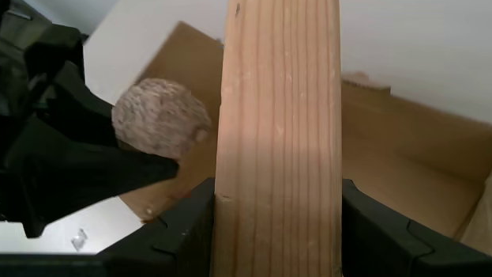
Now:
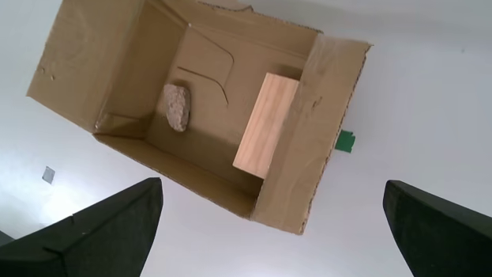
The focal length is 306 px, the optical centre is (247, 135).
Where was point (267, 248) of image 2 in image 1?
out of view
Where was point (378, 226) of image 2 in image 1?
out of view
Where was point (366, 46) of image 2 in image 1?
out of view
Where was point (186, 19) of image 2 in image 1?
hidden
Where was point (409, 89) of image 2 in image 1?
out of view
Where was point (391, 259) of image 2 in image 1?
out of view
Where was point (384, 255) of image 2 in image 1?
out of view
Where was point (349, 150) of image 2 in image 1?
out of view
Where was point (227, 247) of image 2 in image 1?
out of view
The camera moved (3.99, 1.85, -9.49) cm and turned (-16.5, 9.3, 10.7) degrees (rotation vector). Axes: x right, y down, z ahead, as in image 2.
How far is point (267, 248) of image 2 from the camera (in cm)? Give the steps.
In image 1: out of view, so can't triangulate
Depth by eye ~ 40.6 cm
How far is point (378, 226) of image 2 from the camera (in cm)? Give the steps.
In image 1: out of view, so can't triangulate
Depth by eye ~ 36.6 cm
